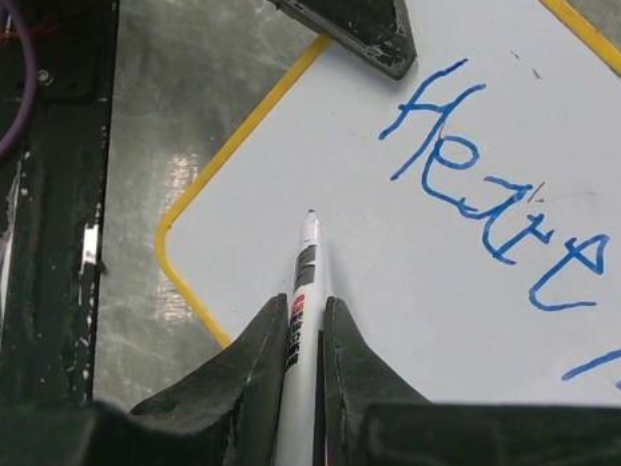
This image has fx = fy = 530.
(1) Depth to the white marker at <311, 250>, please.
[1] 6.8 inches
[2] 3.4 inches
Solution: 1
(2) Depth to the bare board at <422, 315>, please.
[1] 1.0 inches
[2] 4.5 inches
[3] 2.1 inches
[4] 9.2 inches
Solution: 4
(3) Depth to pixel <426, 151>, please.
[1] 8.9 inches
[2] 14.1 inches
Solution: 1
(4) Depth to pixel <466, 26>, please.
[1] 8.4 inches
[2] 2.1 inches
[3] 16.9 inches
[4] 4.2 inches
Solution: 1
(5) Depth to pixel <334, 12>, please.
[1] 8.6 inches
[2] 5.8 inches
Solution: 1
